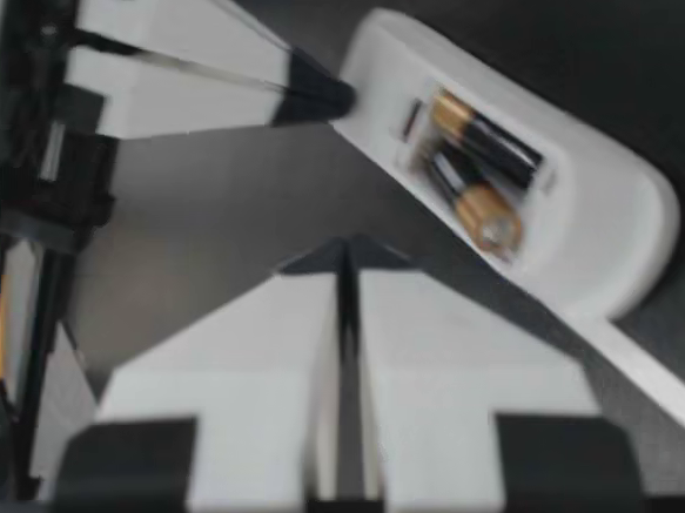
Input: Which one is more distant from the lens: the point at (555, 225) or the point at (163, 389)?
Output: The point at (555, 225) is the farther one.
Input: Is the point at (388, 238) at a shallower depth than the point at (592, 233)?
Output: No
Input: what is distance between the point at (521, 34) and the point at (163, 389)
Output: It comes to 20.6 cm.
Input: What is the distance between the camera and the point at (99, 41)?
Output: Around 21.9 cm.
Input: I'd like the distance from the camera to the point at (521, 34).
Output: It's 24.0 cm away.
Input: In this picture, how far from the camera is the point at (84, 68)?
Output: Around 21.5 cm.
